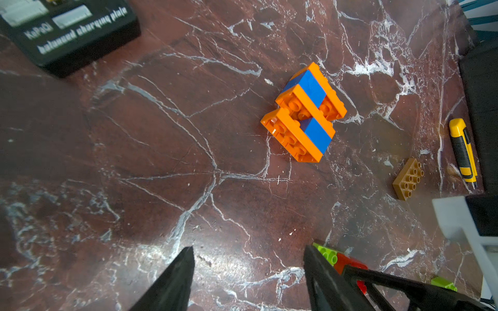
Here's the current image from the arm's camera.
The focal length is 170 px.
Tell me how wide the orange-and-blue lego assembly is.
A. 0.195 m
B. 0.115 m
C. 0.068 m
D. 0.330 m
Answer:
C
